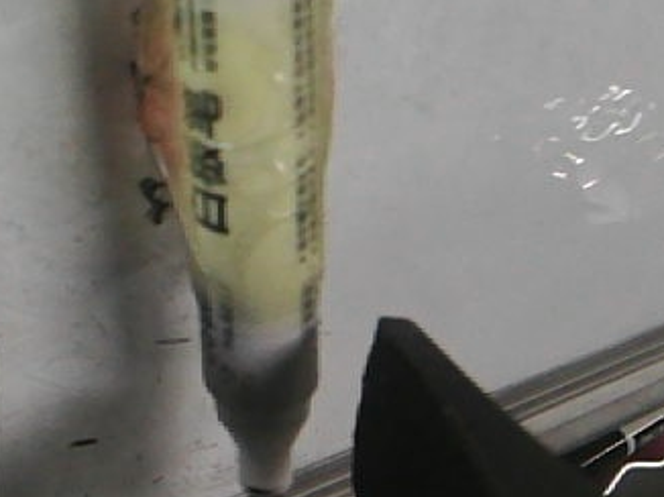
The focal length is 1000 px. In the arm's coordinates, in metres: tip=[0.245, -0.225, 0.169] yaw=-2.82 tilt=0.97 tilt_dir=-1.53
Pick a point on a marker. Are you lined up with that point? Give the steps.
Marker: at (247, 62)
Where the gripper would land if it went straight down: (112, 431)
Offset right in the image ≈ -0.008 m, after correcting for the viewing angle (in raw pixels, the point is right of the landing spot)
Offset up in the image ≈ 0.025 m
Image right, in the arm's axes = (cos(yaw), sin(yaw)) = (cos(-2.82), sin(-2.82)) = (-0.949, -0.316)
Image up, in the arm's axes = (-sin(yaw), cos(yaw)) = (0.316, -0.949)
Move = offset right · image right + offset up · image up = -0.008 · (-0.949, -0.316) + 0.025 · (0.316, -0.949) = (0.015, -0.021) m
Target = tip + move = (0.245, -0.225) + (0.015, -0.021) = (0.260, -0.246) m
Length of the move = √(0.015² + (-0.021)²) = 0.026 m
Lined up (within 0.02 m)? 0.026 ≥ 0.02, so no
